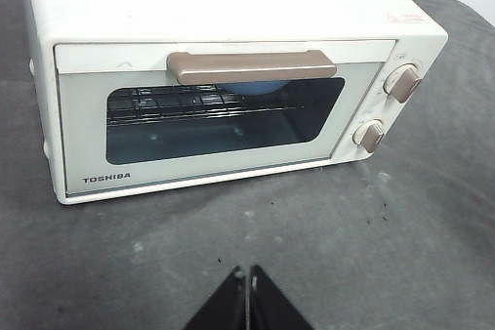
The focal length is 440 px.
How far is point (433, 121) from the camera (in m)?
0.696
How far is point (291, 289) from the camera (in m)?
0.434
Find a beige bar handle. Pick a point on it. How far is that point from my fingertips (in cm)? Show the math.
Where the fingertips would meet: pixel (252, 279), depth ≈ 12.3 cm
Beige bar handle: pixel (192, 69), depth ≈ 30.6 cm
Forward = object depth - fingertip depth = 30.6 - 12.3 = 18.3 cm
Right of the fingertips ≈ -3.9 cm
Down from the fingertips ≈ -10.1 cm
Total distance = √(forward² + right² + down²) = √(18.3² + (-3.9)² + (-10.1)²) = 21.3 cm
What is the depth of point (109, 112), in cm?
34.5
